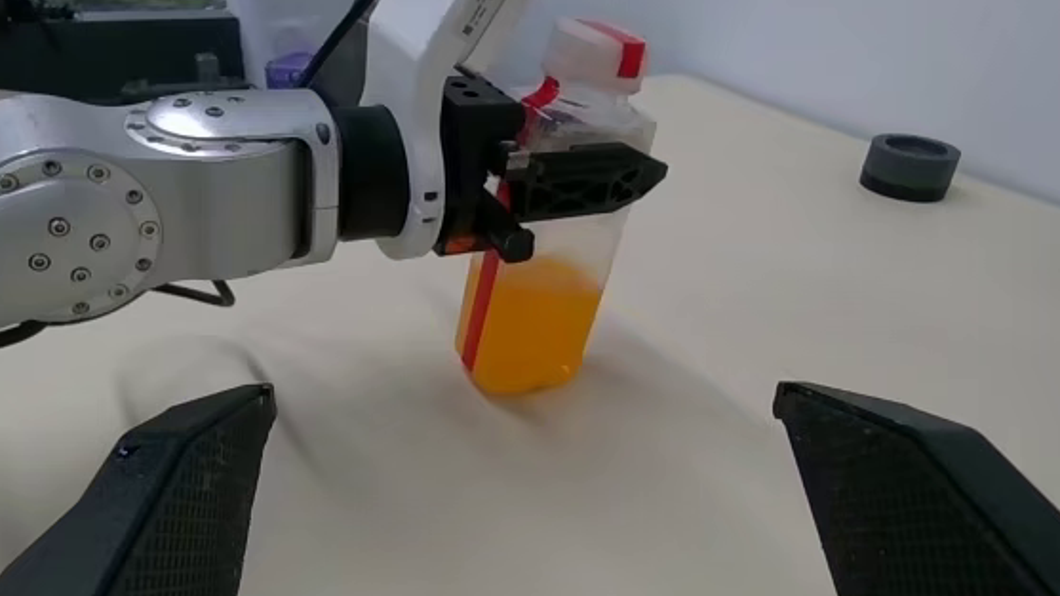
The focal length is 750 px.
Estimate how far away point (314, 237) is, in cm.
26.4
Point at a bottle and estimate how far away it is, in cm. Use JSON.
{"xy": [581, 101], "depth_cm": 29.4}
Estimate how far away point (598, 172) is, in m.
0.291
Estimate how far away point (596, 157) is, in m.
0.289
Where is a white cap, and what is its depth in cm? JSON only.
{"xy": [619, 50], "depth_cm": 28.4}
